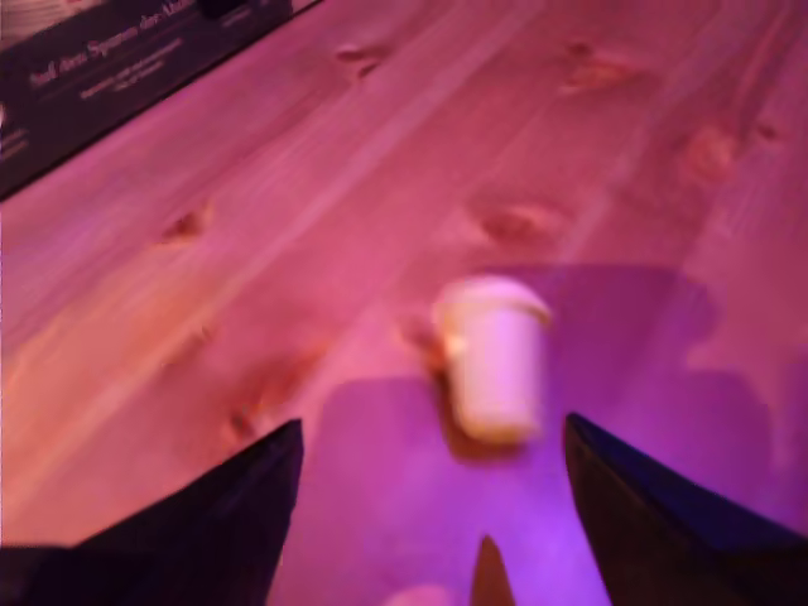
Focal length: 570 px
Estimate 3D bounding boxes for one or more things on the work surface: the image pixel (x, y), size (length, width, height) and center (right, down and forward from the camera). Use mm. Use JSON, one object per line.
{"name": "white plastic cup", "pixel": [493, 330], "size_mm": [67, 35, 34], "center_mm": [28, 11, 191]}

